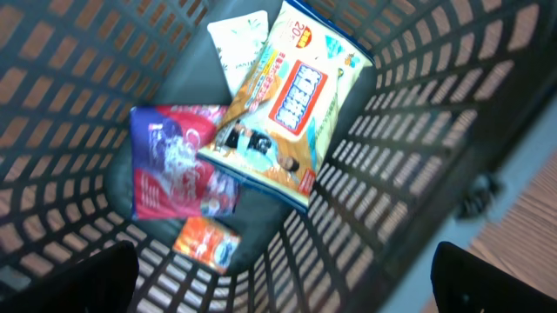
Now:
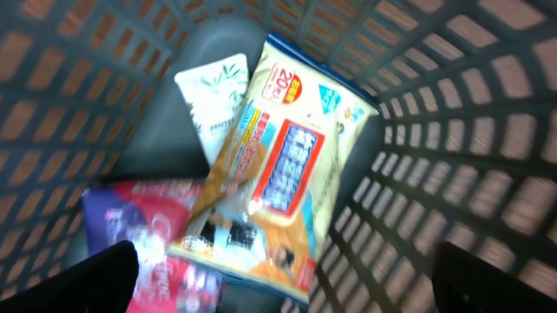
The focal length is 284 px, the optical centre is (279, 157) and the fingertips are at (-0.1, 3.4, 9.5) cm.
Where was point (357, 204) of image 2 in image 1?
[351, 136]
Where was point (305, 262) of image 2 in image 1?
[307, 172]
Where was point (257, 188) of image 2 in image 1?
[273, 108]
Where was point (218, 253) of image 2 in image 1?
[238, 156]
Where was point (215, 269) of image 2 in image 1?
[234, 169]
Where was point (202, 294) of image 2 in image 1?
[222, 196]
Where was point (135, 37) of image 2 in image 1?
out of view
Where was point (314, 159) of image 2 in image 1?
[319, 92]
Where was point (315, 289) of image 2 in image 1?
[314, 198]
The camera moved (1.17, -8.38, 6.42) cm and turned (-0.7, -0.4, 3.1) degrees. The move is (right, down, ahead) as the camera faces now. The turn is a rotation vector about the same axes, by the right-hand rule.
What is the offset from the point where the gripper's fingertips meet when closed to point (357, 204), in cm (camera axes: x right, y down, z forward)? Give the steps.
Match in image 1: (351, 136)
Lens distortion: small
Without the rotation = (351, 136) rotated by (0.7, 0.4, -3.1) degrees = (352, 129)
Shift in y = 129 − 204 = -75 px
Pixels from centre = 129 − 157 = -28 px
Depth = (focal length × move down − pixels from centre × move ahead) ÷ shift = (284 × (-8.38) − (-28) × 6.42) ÷ (-75) = (-2379.92 − (-179.76)) ÷ (-75) = -2200.16 ÷ (-75) = 29.3 cm
Right of the camera = (x − centre x) × depth ÷ focal length = (357 − 279) × 29.3 ÷ 284 = 8.0 cm
Down from the camera = (y − centre y) × depth ÷ focal length = (204 − 157) × 29.3 ÷ 284 = 4.8 cm
Offset = (right, down, depth) − fingertips = (8.0, 4.8, 29.3) − (-0.1, 3.4, 9.5) = (8.1, 1.4, 19.8) cm
Between the fingers? no
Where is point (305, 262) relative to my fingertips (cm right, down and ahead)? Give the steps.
Match in image 1: (307, 172)
Lens distortion: small
Without the rotation = (307, 172) rotated by (0.7, 0.4, -3.1) degrees = (310, 167)
Shift in y = 167 − 262 = -95 px
Pixels from centre = 167 − 157 = 10 px
Depth = (focal length × move down − pixels from centre × move ahead) ÷ shift = (284 × (-8.38) − 10 × 6.42) ÷ (-95) = (-2379.92 − 64.2) ÷ (-95) = -2444.12 ÷ (-95) = 25.7 cm
Right of the camera = (x − centre x) × depth ÷ focal length = (305 − 279) × 25.7 ÷ 284 = 2.4 cm
Down from the camera = (y − centre y) × depth ÷ focal length = (262 − 157) × 25.7 ÷ 284 = 9.5 cm
Offset = (right, down, depth) − fingertips = (2.4, 9.5, 25.7) − (-0.1, 3.4, 9.5) = (2.5, 6.1, 16.2) cm
Between the fingers? no
